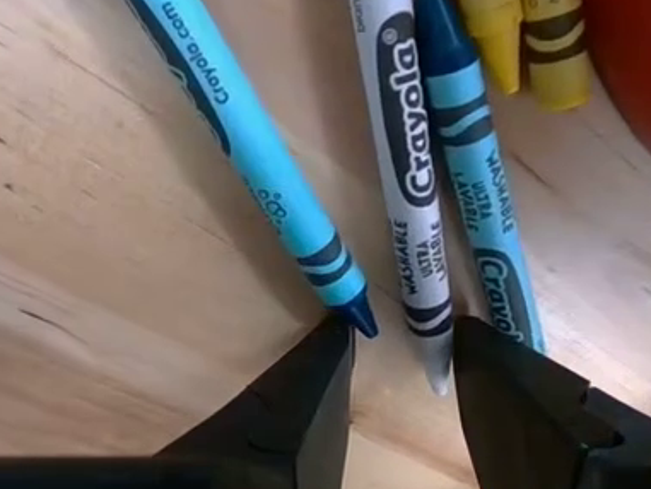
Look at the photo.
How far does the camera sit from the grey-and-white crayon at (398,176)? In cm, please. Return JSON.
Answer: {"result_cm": 8.0}
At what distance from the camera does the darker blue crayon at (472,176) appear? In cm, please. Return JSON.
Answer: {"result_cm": 8.2}
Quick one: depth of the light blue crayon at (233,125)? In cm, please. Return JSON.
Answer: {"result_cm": 7.4}
